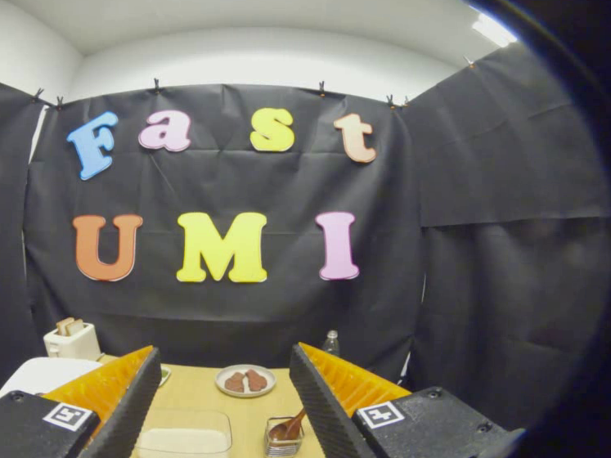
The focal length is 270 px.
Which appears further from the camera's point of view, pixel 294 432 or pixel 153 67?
pixel 153 67

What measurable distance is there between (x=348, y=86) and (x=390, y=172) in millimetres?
690

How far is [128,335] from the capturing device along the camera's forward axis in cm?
77.2

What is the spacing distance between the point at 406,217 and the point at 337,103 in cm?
76.3

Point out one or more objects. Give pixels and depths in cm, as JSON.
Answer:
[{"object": "rice tray", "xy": [186, 443], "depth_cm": 34.6}, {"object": "small holder", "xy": [283, 439], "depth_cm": 37.0}]

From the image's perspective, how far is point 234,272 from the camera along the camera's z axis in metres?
0.974

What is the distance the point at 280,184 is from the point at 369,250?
0.500 metres

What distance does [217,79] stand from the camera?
1167 mm

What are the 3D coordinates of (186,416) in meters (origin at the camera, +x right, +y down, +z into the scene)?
(-0.260, 0.560, 0.468)

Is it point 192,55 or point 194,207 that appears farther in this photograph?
point 192,55

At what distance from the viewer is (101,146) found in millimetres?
861

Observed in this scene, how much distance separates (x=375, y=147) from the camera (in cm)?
129.0

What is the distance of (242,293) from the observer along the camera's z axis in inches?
37.80

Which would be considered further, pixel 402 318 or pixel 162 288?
pixel 402 318

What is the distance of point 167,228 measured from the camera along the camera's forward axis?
92.3 cm

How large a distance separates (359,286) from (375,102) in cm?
118.0

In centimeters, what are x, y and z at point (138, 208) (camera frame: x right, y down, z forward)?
(-65.2, -10.7, 89.1)

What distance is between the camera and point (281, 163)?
3.703 ft
